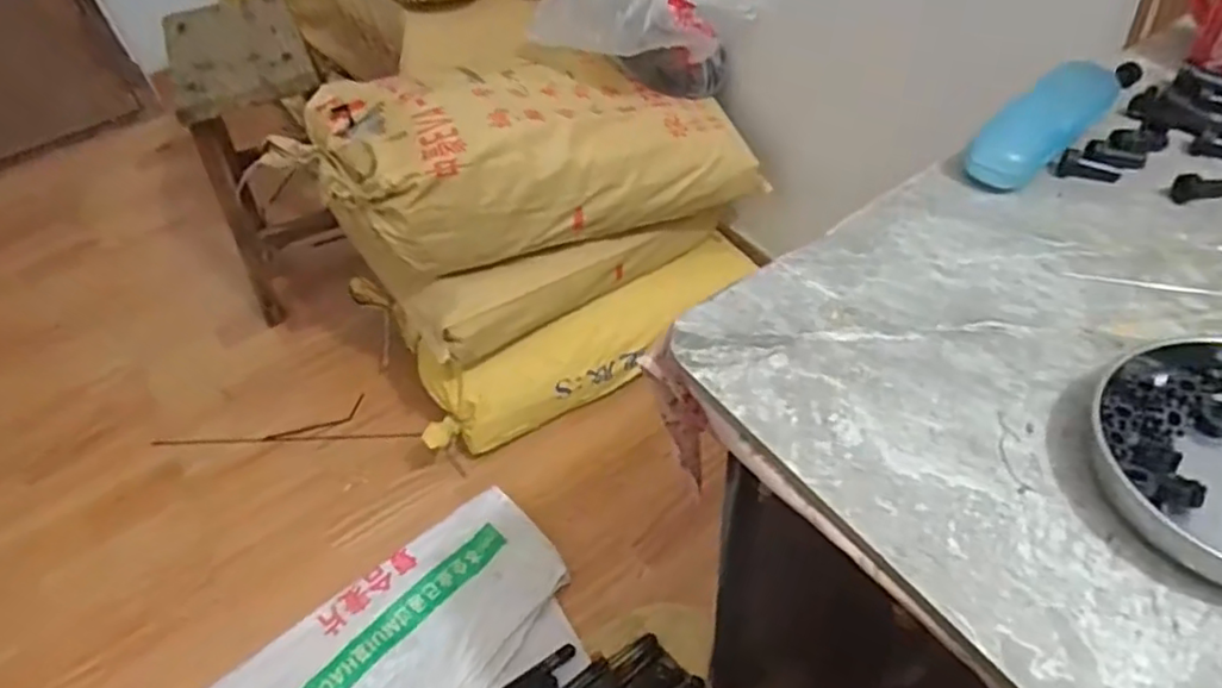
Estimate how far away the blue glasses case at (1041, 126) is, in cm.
54.3
